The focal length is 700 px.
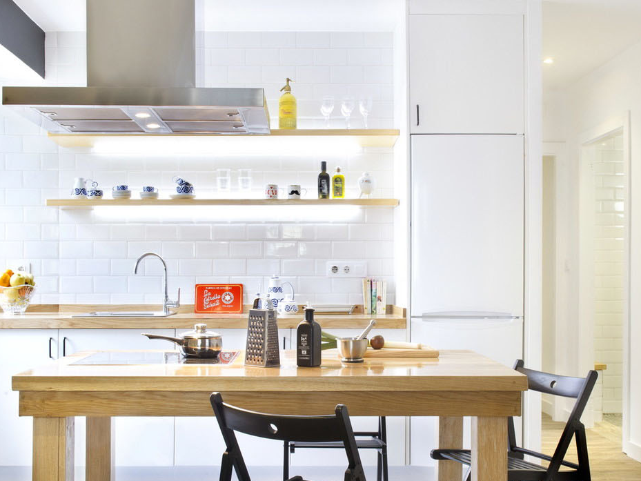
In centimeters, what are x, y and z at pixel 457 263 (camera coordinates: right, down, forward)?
(82, 14, 410)

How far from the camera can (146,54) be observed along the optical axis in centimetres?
334

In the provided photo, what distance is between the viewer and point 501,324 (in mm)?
4060

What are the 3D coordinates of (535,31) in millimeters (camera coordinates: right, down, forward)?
(1289, -1248, 4149)

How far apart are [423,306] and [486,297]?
378mm

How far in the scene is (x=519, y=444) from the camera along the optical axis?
3974mm

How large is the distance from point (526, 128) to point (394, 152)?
0.94 meters

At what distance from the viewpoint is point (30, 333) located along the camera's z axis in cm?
410

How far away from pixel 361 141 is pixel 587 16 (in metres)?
1.63

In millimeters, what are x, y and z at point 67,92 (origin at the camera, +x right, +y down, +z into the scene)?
(-1056, -619, 3088)

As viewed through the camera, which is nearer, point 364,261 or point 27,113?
point 27,113

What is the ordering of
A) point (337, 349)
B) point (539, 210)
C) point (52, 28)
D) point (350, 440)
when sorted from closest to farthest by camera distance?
point (350, 440) < point (337, 349) < point (539, 210) < point (52, 28)

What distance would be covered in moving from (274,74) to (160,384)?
2934 mm

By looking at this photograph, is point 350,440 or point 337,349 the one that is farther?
point 337,349

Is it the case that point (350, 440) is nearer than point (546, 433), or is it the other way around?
point (350, 440)

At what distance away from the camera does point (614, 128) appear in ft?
16.7

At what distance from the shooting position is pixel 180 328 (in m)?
4.13

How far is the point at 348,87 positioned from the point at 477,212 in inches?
51.7

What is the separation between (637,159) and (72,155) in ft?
12.5

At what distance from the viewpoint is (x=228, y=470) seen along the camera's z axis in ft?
6.97

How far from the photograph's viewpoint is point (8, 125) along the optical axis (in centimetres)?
484

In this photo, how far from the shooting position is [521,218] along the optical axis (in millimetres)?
4083

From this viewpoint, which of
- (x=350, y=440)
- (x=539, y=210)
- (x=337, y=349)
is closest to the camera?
(x=350, y=440)
